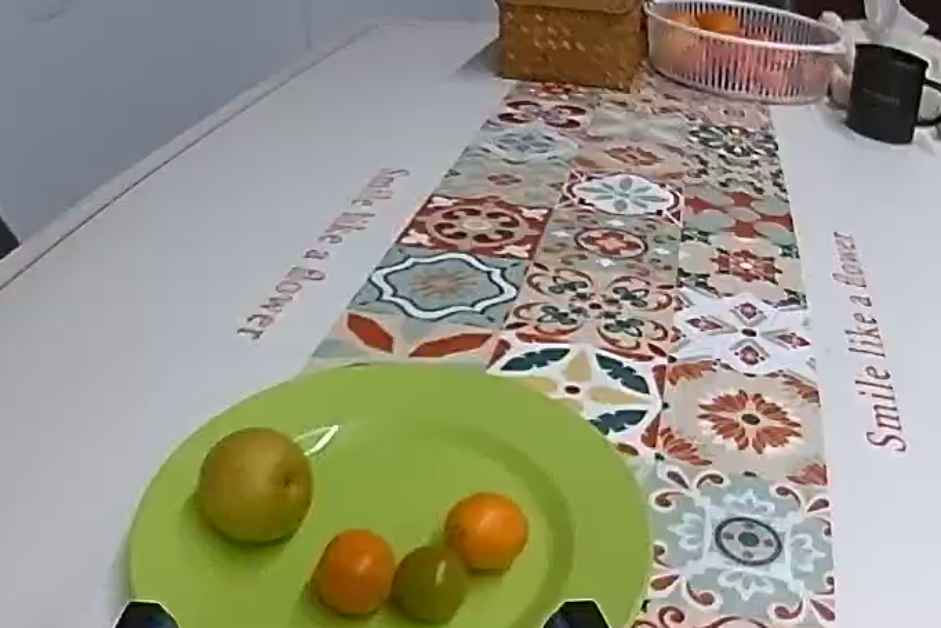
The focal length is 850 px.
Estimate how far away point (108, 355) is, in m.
0.505
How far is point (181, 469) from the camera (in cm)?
38.7
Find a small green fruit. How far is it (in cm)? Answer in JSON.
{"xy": [432, 583], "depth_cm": 31.7}
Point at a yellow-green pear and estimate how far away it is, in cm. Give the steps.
Position in the image: (255, 486)
Edge pixels: (253, 428), (253, 547)
Apparent size = 547 - 428 = 119 px
Real size ~ 4.9 cm
Depth = focal length * real size / apparent size = 850 * 4.9 / 119 = 35.0 cm
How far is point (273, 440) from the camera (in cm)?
35.2
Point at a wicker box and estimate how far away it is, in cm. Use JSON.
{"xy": [573, 33], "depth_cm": 86.7}
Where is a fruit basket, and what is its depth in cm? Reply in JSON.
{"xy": [743, 47], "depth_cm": 81.6}
